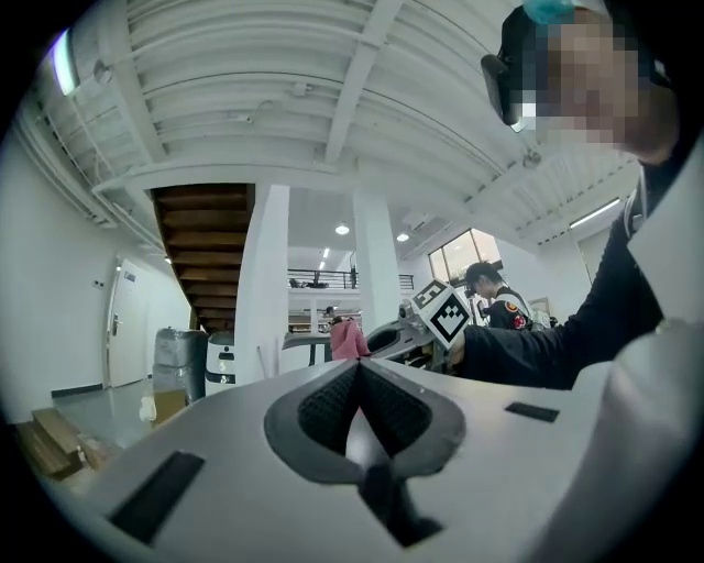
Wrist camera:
The distance between the lens and the pink cloth at pixel <348, 338> is 0.2 metres.
The distance between the lens and the surface at <322, 361> is 1.2 metres.
The distance between the lens and the surface at <229, 220> is 1.5 metres.
